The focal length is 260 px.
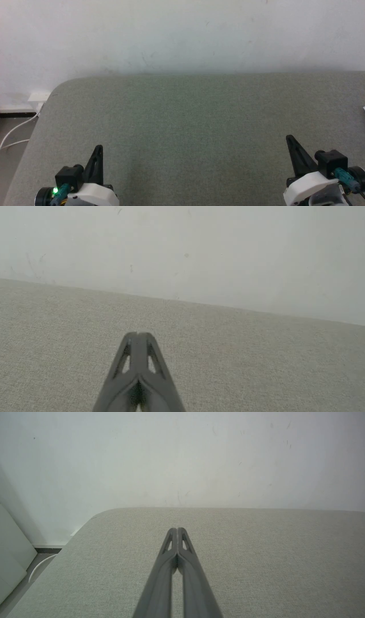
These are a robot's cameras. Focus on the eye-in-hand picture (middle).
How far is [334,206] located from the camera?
0.512 meters

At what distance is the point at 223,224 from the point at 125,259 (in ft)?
0.750

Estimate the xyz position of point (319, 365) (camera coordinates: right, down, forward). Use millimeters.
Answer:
(176, 73, 364)

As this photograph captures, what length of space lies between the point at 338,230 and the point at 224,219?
21.8 cm

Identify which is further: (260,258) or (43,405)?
(260,258)

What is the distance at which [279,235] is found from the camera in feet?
1.793

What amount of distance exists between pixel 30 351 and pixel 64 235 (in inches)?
14.23

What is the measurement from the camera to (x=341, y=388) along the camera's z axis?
0.330 meters

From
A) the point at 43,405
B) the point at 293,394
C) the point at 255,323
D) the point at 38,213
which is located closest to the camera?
the point at 43,405

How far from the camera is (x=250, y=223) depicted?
532 mm

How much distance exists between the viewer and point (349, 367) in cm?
37.1

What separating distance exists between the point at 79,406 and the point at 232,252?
0.444 meters

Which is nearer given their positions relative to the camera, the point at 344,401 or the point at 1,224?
the point at 344,401

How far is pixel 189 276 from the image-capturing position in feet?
1.988

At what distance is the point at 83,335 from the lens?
0.329m

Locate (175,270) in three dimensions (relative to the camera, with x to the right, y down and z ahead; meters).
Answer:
(-0.018, -0.087, 0.599)

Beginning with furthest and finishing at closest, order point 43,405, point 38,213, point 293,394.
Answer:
point 38,213 > point 293,394 > point 43,405

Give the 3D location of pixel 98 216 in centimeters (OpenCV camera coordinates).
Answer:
(-17.9, -19.8, 53.0)

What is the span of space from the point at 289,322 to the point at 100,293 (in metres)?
0.327

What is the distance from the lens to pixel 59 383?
0.841ft

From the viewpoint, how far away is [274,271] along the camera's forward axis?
23.25 inches

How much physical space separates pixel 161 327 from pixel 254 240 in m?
0.298
